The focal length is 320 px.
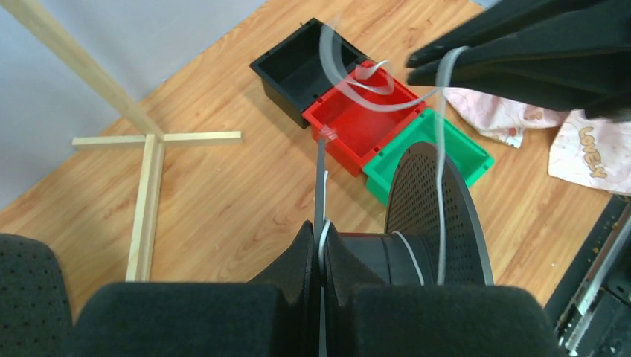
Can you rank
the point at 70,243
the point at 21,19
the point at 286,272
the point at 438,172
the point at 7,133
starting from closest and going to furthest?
the point at 286,272 → the point at 438,172 → the point at 21,19 → the point at 7,133 → the point at 70,243

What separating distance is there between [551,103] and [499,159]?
0.43 meters

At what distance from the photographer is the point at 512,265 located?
18.64 inches

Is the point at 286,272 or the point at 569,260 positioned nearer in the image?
the point at 286,272

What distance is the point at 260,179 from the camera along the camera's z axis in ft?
1.70

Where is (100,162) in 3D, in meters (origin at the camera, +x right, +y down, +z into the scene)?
(-0.366, -0.032, 0.526)

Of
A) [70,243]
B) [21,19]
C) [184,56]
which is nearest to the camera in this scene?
[21,19]

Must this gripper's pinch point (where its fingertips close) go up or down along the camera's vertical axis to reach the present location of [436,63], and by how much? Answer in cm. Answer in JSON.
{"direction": "up", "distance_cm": 7.1}

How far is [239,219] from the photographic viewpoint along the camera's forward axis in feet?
1.63

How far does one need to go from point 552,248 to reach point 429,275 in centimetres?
43.8

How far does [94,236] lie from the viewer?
1.593 feet

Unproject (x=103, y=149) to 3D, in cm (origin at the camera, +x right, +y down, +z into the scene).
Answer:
(-36.5, -5.5, 53.2)

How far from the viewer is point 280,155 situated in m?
0.53

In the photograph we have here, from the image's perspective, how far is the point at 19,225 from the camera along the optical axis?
0.49 m

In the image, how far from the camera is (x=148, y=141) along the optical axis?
0.49 m

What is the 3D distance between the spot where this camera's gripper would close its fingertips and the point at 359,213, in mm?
357

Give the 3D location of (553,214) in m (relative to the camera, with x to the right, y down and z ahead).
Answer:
(0.365, 0.052, 0.500)

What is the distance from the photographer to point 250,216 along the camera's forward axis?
19.62 inches

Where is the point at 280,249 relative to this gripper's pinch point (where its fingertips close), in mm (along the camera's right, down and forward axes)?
(-60, 83, 332)

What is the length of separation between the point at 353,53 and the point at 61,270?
546mm

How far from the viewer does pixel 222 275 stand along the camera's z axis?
468 millimetres

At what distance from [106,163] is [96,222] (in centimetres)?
10.0

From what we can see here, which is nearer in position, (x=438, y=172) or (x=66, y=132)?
(x=438, y=172)

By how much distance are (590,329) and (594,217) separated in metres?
0.17

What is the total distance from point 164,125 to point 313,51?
0.971 feet

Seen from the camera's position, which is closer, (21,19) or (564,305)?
(21,19)

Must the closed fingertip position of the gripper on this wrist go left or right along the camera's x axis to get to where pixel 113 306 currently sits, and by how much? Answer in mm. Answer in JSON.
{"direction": "left", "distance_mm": 21}
